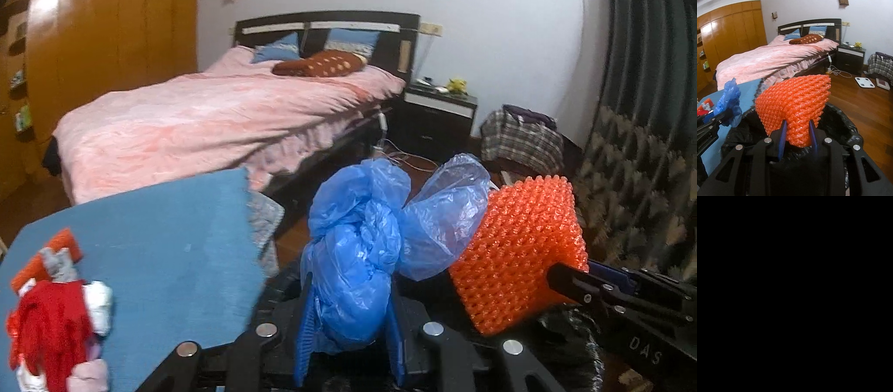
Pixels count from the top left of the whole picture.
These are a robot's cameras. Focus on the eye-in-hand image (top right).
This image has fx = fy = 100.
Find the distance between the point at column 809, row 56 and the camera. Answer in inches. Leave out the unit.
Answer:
42.8
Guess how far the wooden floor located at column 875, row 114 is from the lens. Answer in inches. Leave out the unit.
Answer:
29.0
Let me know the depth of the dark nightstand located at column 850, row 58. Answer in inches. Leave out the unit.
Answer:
51.1
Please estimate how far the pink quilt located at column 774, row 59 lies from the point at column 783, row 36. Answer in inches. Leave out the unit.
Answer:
71.5
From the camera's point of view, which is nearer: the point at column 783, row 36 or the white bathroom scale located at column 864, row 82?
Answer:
white bathroom scale located at column 864, row 82
